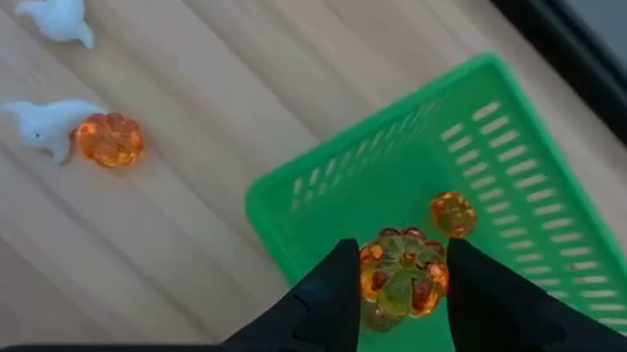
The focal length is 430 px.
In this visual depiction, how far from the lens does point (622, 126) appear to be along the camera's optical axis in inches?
9.13

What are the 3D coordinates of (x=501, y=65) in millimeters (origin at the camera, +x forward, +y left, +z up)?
(159, -73, 43)

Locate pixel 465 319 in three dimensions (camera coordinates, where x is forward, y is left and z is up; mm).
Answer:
(83, -31, -29)

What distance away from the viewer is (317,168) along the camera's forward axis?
0.490 feet

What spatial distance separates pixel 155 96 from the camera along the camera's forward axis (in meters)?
0.195

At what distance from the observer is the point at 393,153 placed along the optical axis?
0.674ft

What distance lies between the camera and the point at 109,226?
0.182 metres

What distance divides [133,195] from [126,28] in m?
0.075

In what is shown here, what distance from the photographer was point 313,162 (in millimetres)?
146

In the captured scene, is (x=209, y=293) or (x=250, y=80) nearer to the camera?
(x=209, y=293)

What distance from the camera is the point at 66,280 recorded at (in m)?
0.176

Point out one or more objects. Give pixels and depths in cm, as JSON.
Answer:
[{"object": "orange pumpkin", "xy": [402, 275], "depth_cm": 10.1}, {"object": "green basket", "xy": [552, 208], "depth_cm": 16.8}]

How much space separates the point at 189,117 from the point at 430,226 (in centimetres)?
12.3

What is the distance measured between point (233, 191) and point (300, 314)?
0.132 metres

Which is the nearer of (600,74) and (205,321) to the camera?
(205,321)

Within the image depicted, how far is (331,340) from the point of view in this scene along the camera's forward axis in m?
0.063
